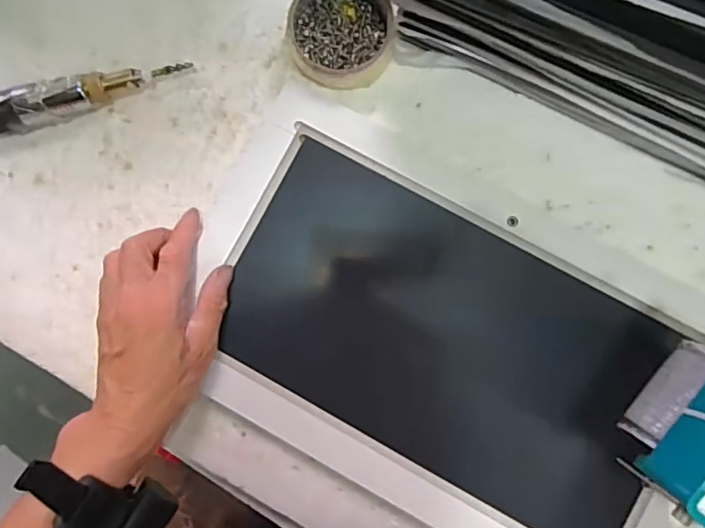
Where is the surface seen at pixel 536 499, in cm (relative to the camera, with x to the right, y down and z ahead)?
(13.6, 17.4, 44.4)

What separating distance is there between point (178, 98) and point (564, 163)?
326 mm

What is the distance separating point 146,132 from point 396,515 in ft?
1.228

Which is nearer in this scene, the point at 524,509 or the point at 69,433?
the point at 69,433

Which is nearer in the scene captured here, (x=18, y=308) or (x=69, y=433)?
(x=69, y=433)

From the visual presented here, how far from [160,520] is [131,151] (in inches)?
11.42

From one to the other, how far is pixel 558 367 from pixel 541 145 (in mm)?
177

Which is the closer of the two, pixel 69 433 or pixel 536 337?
pixel 69 433

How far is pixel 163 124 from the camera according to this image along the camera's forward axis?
465 mm

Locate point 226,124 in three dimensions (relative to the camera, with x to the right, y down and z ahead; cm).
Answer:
(-10.7, -11.8, 46.7)

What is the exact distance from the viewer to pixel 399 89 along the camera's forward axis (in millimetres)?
470

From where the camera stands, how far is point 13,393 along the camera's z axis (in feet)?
4.237

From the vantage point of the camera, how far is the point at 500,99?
47.3cm

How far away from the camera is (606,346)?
45.3cm

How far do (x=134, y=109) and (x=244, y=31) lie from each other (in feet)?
0.382

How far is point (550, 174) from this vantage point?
470 mm

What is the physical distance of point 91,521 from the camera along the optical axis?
1.225ft

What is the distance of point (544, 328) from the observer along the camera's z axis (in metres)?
0.454

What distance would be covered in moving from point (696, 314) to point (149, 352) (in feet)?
1.355

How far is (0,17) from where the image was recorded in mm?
464

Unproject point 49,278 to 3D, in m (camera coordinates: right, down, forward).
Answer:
(-0.254, 0.012, 0.459)
